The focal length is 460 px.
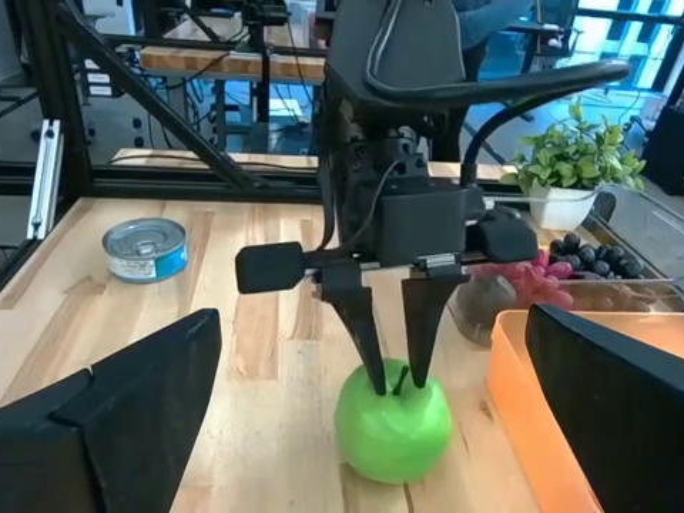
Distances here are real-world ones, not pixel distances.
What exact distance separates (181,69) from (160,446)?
5.495 ft

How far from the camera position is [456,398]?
15.47 inches

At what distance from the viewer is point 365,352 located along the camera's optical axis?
0.938ft

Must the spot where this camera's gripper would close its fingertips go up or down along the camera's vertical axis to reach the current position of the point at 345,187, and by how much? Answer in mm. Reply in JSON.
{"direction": "up", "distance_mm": 58}

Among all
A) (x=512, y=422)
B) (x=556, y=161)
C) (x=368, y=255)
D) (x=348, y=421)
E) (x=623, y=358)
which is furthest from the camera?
(x=556, y=161)

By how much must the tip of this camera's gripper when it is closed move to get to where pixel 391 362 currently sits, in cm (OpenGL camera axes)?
(2.4, -5.6, -21.3)

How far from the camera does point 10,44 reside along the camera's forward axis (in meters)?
3.591

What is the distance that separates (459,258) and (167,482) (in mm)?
243

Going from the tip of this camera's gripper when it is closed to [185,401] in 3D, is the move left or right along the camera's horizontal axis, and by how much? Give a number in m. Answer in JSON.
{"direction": "left", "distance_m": 0.040}

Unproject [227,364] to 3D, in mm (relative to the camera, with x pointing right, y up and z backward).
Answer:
(-100, -93, -403)

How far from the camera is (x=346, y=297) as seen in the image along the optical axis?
10.72 inches

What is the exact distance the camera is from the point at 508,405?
36.3 cm

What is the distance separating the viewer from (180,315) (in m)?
0.449

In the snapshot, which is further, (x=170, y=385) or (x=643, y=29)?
(x=643, y=29)

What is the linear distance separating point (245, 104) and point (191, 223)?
9.223 feet

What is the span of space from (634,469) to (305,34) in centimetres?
178.8

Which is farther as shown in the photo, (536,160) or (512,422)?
(536,160)

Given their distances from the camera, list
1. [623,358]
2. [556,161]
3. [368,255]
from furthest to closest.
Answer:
[556,161] → [368,255] → [623,358]

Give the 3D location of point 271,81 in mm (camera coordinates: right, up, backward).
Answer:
(-235, 581, -1534)

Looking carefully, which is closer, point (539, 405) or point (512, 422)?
point (539, 405)

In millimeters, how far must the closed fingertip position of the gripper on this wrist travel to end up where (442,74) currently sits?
145

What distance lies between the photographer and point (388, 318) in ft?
1.557

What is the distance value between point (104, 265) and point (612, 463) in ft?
1.726

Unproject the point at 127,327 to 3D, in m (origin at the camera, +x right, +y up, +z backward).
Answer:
(-0.199, -0.065, -0.429)

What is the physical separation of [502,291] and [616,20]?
4.950 m

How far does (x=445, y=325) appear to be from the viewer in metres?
0.471

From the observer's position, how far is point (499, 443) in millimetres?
358
